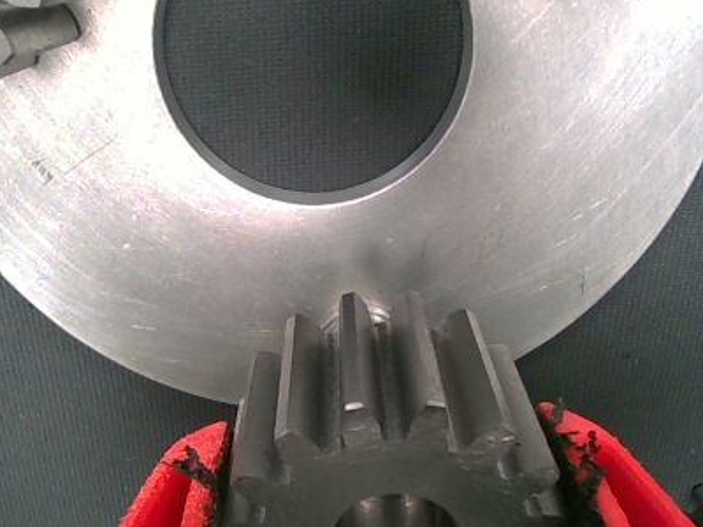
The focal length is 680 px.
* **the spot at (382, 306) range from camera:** 5 in.
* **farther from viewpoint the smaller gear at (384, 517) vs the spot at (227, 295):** The spot at (227, 295).
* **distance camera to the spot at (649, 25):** 4 in.
